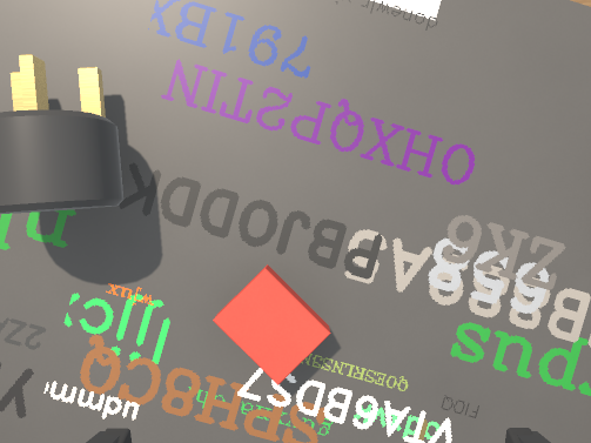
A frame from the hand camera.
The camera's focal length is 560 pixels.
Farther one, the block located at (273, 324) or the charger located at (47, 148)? The block
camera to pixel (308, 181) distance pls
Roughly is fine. 20 cm
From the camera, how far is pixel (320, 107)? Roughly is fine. 20 cm
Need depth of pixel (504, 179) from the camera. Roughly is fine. 20 cm
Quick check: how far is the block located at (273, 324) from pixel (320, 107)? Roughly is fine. 8 cm
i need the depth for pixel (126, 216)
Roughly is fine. 21 cm
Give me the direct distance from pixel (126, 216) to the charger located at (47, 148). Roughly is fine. 5 cm
